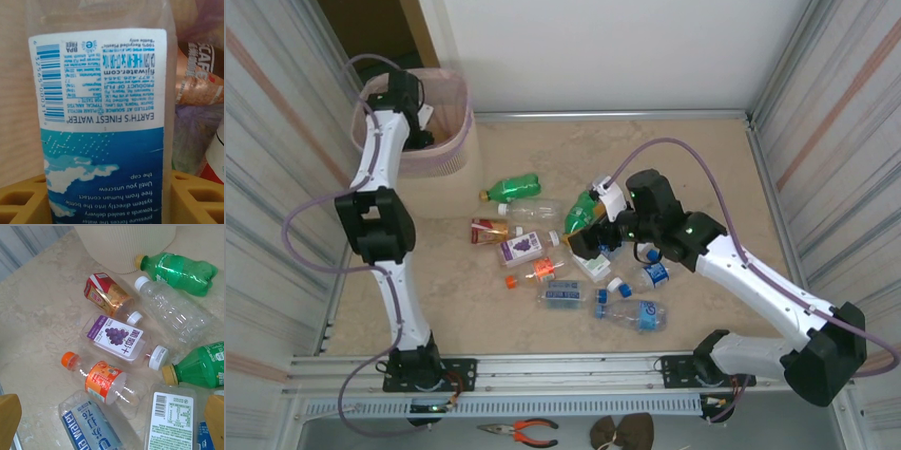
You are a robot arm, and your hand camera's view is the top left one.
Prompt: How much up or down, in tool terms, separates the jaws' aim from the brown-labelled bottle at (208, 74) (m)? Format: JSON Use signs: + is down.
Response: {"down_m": -0.033}

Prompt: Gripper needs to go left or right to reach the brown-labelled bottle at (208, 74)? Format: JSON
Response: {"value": "right"}

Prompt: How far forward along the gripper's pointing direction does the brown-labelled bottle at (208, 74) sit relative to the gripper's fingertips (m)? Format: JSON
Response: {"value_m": 0.079}

